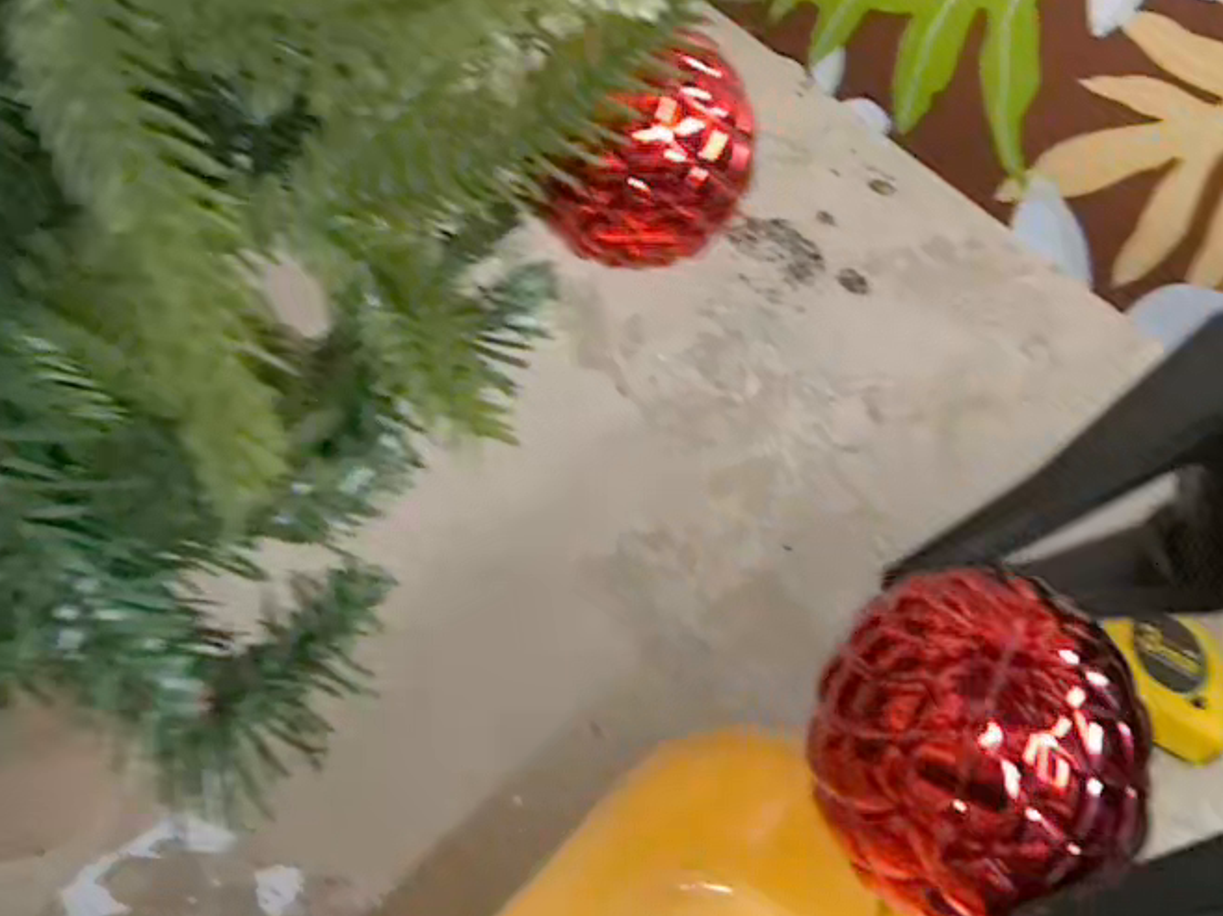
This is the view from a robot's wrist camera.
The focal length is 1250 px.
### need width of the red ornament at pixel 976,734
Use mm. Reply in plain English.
The red ornament at pixel 976,734 measures 53 millimeters across.

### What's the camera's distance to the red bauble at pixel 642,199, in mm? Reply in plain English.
The red bauble at pixel 642,199 has a depth from the camera of 278 millimeters.

